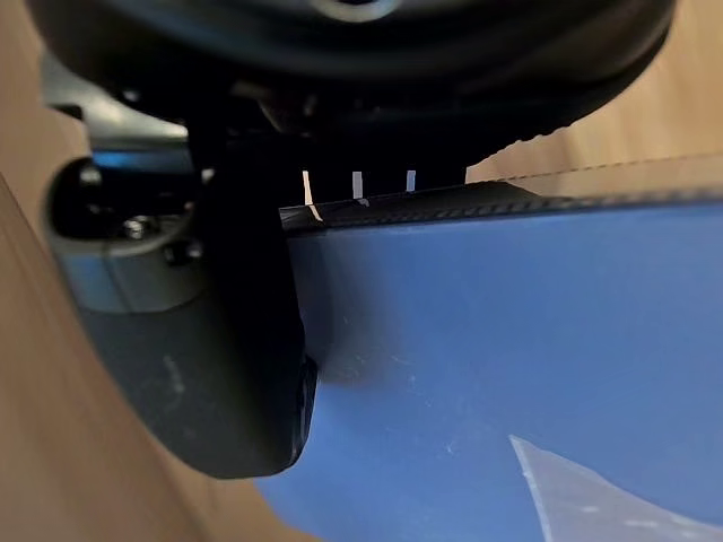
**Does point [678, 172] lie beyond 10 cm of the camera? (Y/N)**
N

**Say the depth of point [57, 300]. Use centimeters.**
Depth: 37.0 cm.

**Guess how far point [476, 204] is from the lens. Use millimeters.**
71 mm from the camera.

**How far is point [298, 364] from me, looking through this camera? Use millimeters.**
Maybe 80 mm.

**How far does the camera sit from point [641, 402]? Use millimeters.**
Approximately 68 mm.

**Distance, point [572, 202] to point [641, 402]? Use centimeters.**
I get 4.3 cm.

